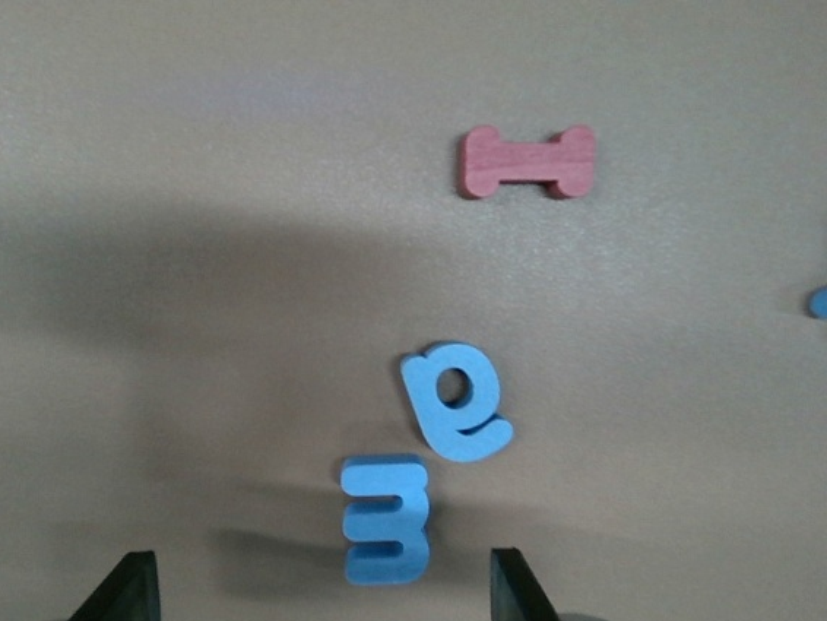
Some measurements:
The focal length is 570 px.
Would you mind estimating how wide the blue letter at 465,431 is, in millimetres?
23
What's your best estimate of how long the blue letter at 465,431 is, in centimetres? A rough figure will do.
3
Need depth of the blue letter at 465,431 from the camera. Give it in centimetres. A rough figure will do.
16
